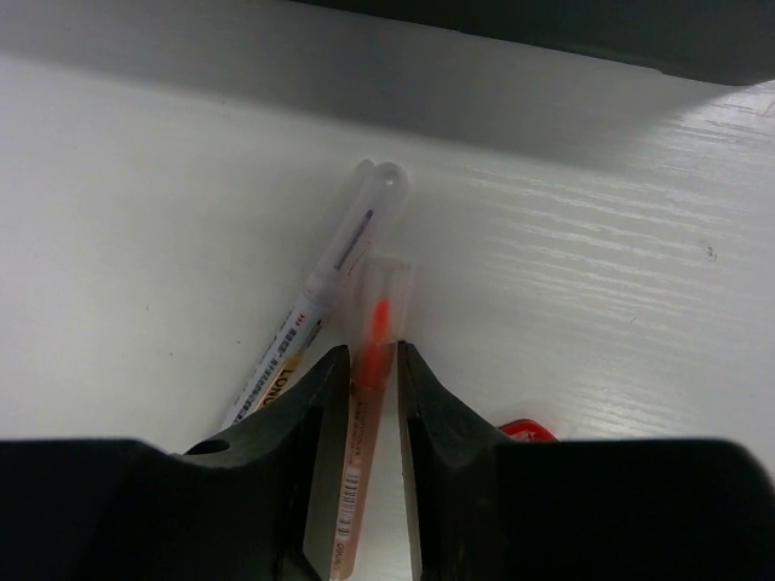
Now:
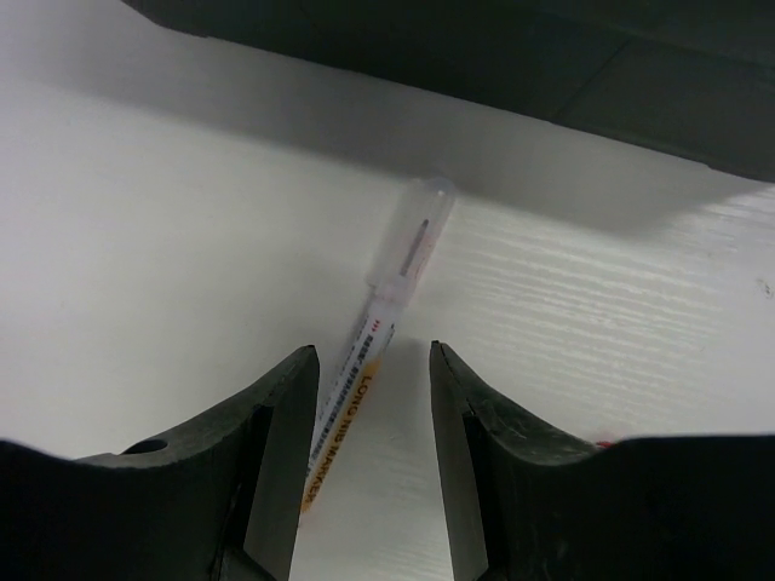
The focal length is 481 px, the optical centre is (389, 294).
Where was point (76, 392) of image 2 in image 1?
out of view
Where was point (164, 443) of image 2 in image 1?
on the gripper
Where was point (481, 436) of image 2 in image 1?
on the gripper
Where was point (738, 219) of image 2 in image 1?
[677, 168]
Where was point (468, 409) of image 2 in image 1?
on the gripper
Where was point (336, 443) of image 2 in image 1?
hidden
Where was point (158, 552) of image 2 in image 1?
on the gripper
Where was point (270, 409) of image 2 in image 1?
on the gripper
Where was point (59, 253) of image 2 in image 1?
out of view
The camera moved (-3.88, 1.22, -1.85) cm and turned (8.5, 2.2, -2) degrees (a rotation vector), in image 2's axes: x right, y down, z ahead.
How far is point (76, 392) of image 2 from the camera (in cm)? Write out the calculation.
In image 1: out of view, so can't triangulate
Estimated depth ≈ 18.5 cm
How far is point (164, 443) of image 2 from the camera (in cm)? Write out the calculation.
In image 1: it moves with the camera, so can't triangulate
Estimated depth ≈ 7.6 cm
